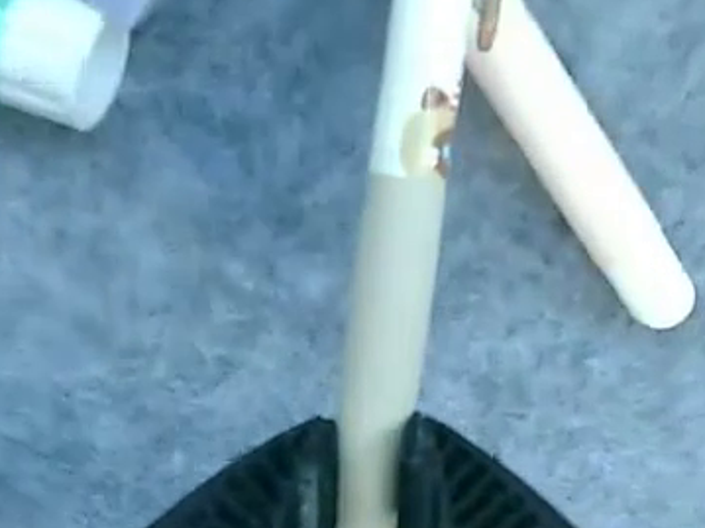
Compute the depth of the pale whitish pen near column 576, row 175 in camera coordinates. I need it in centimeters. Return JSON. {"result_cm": 13.4}
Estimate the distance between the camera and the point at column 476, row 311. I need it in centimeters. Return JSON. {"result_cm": 15.5}
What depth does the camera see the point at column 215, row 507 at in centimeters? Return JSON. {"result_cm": 10.7}
